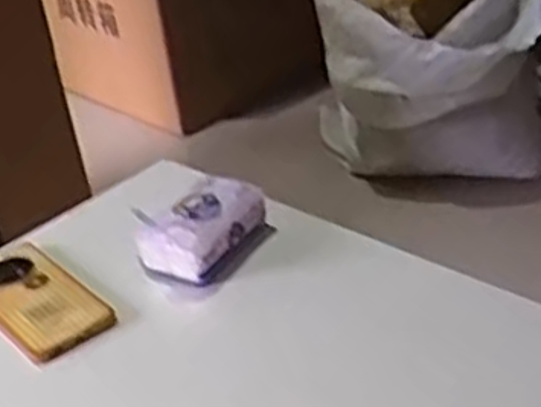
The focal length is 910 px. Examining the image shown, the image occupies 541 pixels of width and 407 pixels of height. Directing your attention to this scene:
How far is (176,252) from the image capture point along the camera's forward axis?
2.464ft

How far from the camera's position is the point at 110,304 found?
764mm

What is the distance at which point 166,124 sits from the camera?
2225mm

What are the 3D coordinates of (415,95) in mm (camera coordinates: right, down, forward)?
(264, -195, 1674)

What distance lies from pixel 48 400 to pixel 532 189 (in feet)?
4.280

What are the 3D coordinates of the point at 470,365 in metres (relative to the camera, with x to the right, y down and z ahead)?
(0.160, 0.129, 0.715)

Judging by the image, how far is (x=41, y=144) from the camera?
1.401 meters

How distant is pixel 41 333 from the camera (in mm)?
728

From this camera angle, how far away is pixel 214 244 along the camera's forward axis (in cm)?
75.7

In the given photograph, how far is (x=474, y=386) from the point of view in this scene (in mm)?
716

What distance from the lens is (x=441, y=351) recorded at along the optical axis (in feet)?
2.393

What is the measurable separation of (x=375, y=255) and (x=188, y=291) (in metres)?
0.164

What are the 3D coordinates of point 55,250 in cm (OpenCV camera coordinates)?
(-19.7, 4.4, 83.4)

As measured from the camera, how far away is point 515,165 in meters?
1.802

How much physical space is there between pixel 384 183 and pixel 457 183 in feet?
0.500
